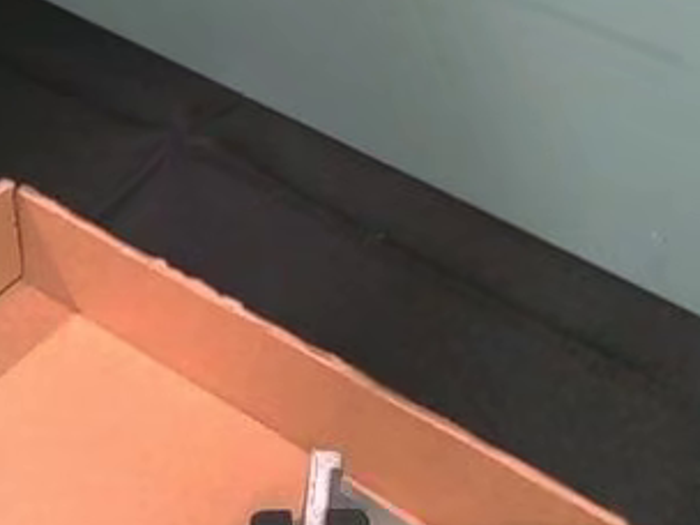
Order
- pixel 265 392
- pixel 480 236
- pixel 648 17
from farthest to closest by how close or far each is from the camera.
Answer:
1. pixel 648 17
2. pixel 480 236
3. pixel 265 392

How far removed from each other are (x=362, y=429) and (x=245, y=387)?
37mm

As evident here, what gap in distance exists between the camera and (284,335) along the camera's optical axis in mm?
247

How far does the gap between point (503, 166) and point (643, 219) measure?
0.102 m

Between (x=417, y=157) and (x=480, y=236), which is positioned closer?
(x=480, y=236)

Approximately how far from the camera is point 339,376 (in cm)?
24.4

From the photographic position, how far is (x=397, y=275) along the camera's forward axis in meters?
0.326

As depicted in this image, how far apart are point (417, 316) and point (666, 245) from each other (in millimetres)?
393

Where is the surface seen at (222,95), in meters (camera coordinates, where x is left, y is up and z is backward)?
(0.054, 0.071, -0.378)

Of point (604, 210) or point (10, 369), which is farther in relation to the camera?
point (604, 210)

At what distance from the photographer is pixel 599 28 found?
58.0cm

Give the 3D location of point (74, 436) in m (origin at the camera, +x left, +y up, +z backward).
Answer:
(0.078, -0.050, -0.253)

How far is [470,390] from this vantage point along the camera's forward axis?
0.980 feet

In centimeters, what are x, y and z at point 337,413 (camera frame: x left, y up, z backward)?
(0.4, -4.1, -25.2)

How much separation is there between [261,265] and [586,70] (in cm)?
36.2

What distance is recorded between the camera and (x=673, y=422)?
0.307 metres

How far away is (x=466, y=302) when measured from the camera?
32.4 cm

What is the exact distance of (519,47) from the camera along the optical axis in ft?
2.015

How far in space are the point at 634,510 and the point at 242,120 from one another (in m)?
0.201

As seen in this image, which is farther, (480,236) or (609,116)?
(609,116)

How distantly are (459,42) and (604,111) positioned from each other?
0.106m

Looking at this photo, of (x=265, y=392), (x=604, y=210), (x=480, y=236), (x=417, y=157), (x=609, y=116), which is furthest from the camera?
(x=417, y=157)

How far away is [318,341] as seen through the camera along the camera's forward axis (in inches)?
11.77
